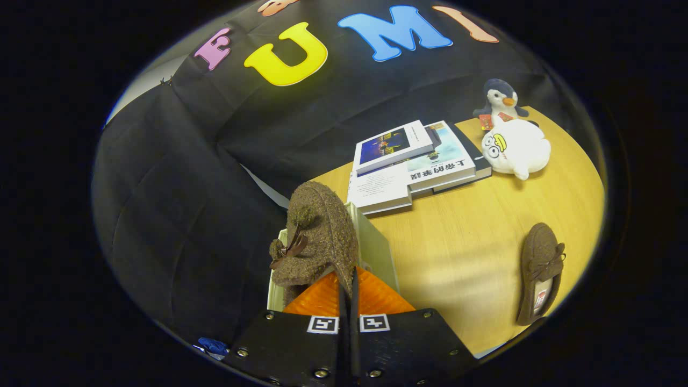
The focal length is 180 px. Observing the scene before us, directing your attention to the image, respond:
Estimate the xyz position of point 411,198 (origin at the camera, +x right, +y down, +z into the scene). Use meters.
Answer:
(0.154, -0.006, 0.417)

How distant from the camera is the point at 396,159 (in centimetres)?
43.4

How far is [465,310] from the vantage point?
202 millimetres

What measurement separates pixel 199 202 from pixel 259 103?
1.866 ft

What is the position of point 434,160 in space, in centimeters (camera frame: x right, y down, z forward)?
(20.1, -10.8, 37.4)

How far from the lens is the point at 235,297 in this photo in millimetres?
553

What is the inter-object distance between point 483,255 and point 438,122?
0.459 metres

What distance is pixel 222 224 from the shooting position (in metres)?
0.659

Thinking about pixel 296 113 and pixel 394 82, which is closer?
pixel 394 82

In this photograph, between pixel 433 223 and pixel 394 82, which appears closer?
pixel 433 223

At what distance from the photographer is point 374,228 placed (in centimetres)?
33.3

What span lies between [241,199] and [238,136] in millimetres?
376

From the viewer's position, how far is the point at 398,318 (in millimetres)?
63

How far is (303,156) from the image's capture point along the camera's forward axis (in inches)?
31.44

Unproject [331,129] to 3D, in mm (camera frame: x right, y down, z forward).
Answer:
(-74, -340, 687)

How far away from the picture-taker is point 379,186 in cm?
42.3

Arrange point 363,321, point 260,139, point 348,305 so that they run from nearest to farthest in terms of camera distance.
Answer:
point 363,321 < point 348,305 < point 260,139

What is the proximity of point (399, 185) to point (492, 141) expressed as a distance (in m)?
0.267

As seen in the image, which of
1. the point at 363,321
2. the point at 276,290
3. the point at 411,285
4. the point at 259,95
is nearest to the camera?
the point at 363,321

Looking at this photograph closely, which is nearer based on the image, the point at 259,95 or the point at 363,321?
the point at 363,321

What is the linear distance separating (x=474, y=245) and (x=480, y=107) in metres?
0.648

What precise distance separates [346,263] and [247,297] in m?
0.814

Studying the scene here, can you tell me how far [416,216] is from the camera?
390mm
